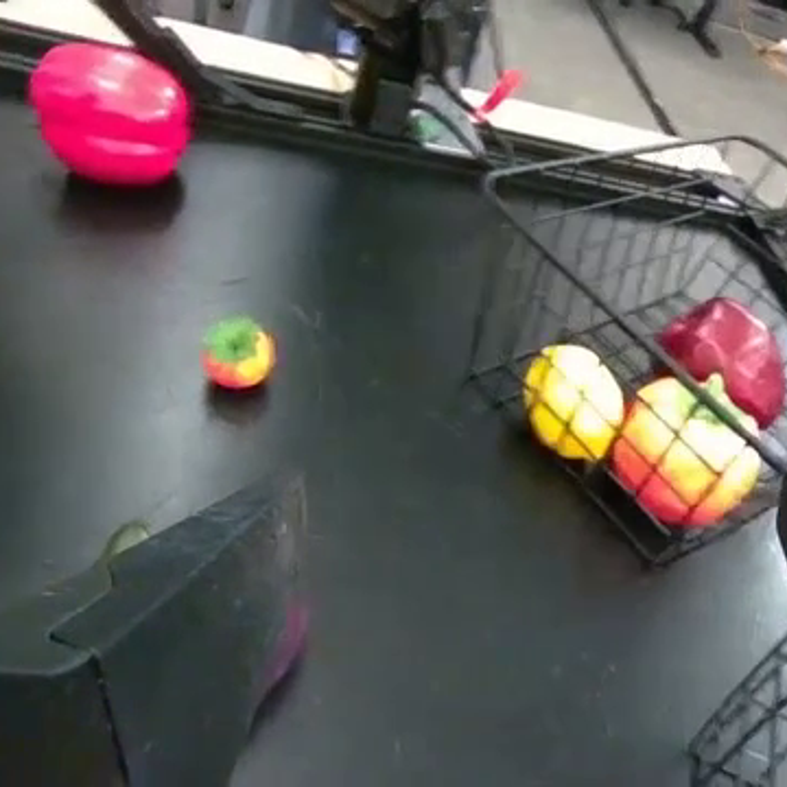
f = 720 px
Prompt: my fingertips and the pepper at (718, 339): how far apart in cm? A rough figure will do. Reply in plain English.
Response: Estimated at 35 cm.

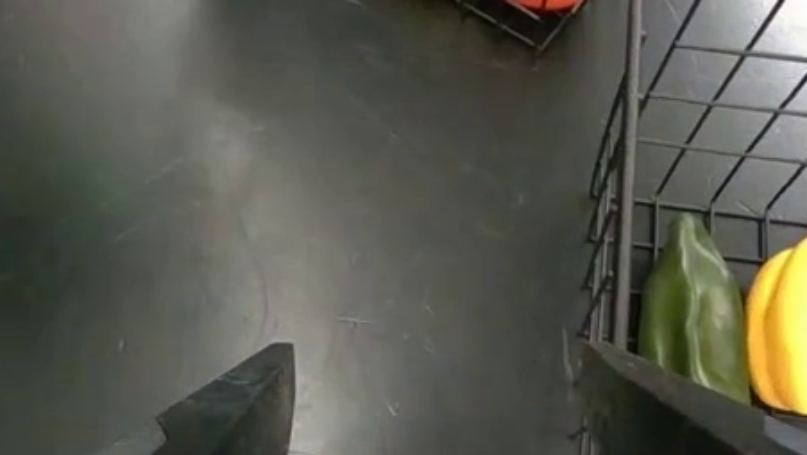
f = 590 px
Prompt: my fingertips and the pepper at (693, 323): how far apart in cm? A rough figure will do. Reply in plain English.
Response: Estimated at 19 cm.

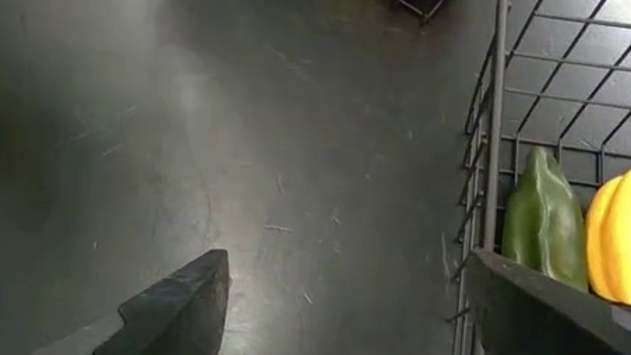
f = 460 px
Prompt: my fingertips and the pepper at (543, 239): how far apart in cm? A rough figure will do. Reply in plain English.
Response: Estimated at 19 cm.

